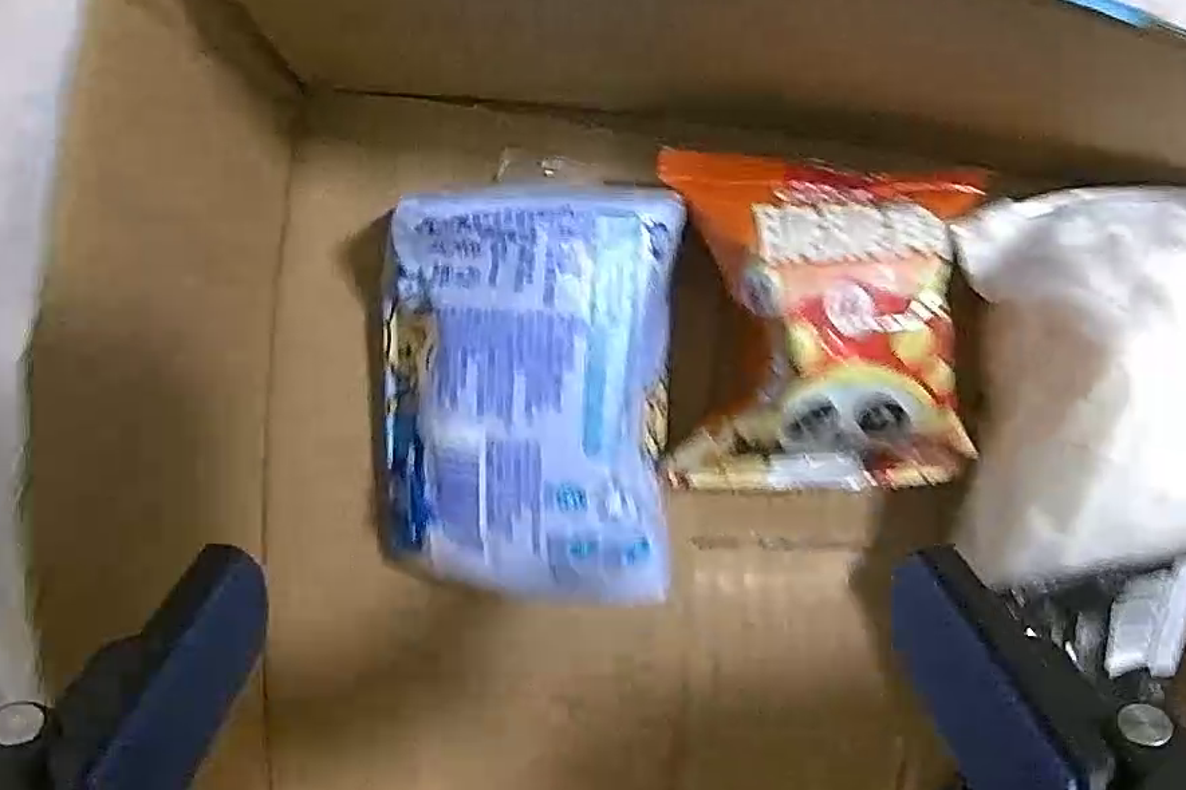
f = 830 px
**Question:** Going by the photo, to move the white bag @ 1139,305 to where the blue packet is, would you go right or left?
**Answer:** left

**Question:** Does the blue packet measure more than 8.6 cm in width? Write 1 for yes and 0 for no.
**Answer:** 0

